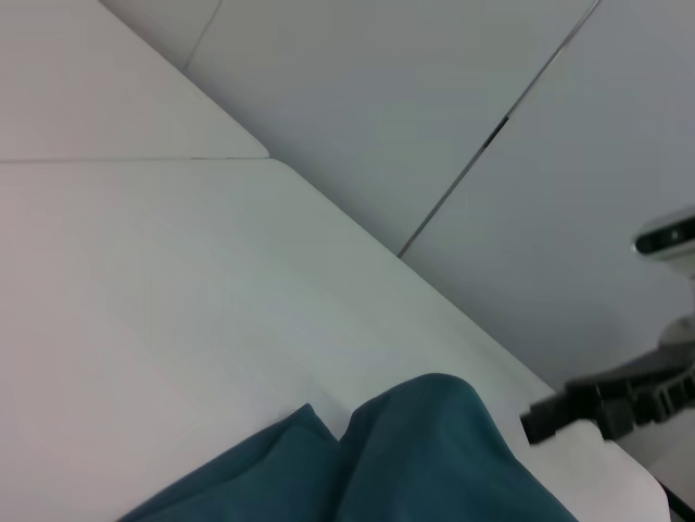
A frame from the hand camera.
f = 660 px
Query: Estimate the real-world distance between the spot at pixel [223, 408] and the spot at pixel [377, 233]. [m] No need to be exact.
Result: 0.48 meters
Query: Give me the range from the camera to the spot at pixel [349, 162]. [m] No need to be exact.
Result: 0.84 meters
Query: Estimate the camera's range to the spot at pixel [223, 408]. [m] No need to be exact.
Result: 0.39 meters
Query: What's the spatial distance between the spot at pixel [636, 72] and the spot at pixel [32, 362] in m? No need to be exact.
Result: 0.63 meters
